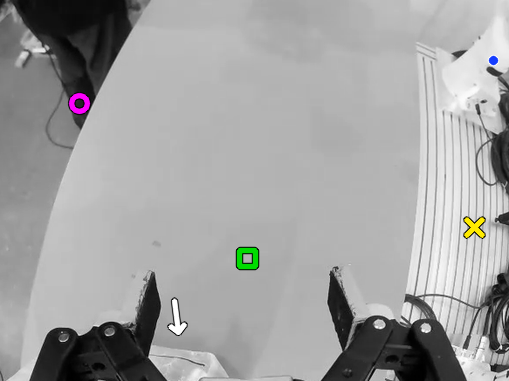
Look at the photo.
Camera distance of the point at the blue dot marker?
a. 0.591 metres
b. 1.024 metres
a. 0.591 metres
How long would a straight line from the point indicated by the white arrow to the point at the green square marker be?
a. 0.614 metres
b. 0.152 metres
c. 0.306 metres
b. 0.152 metres
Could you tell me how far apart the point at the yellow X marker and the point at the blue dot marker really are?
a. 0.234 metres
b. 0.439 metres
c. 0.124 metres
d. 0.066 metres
b. 0.439 metres
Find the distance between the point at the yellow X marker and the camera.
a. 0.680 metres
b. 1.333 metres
a. 0.680 metres
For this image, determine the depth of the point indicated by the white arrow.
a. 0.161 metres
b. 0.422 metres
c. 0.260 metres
b. 0.422 metres
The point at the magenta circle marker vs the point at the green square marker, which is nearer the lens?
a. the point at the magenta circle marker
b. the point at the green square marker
b. the point at the green square marker
